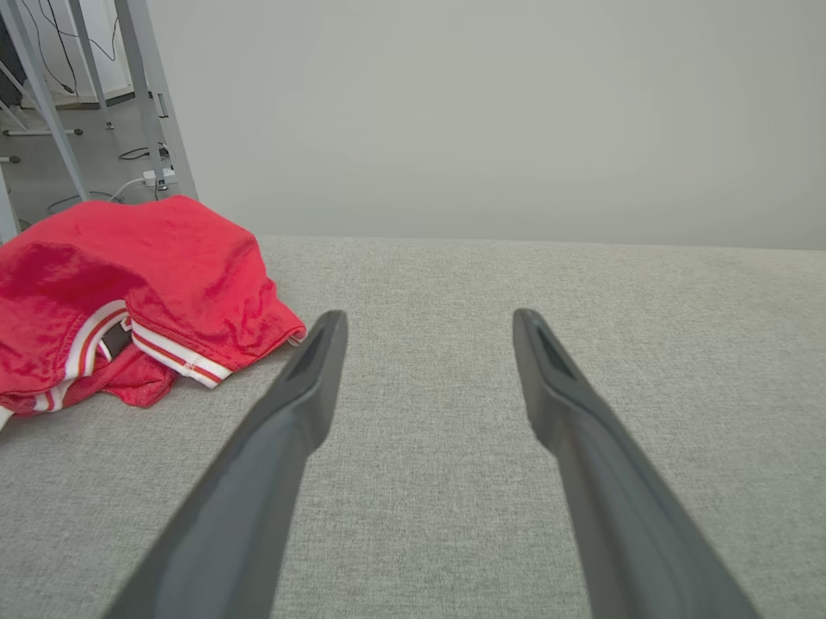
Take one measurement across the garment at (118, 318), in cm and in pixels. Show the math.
Actual size ~ 13.1 cm
Edges: (61, 213), (161, 397)
Size in pixels = sqrt((161 - 61)**2 + (397 - 213)**2) = 209 px
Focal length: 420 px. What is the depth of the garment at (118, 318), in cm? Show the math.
Depth = focal length * actual size / size in pixels = 420 * 13.1 / 209 = 26.3 cm
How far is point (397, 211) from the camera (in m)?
0.679
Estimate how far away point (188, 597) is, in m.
0.051
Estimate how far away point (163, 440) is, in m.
0.232
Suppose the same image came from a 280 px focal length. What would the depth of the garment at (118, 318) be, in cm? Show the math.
Depth = focal length * actual size / size in pixels = 280 * 13.1 / 209 = 17.6 cm
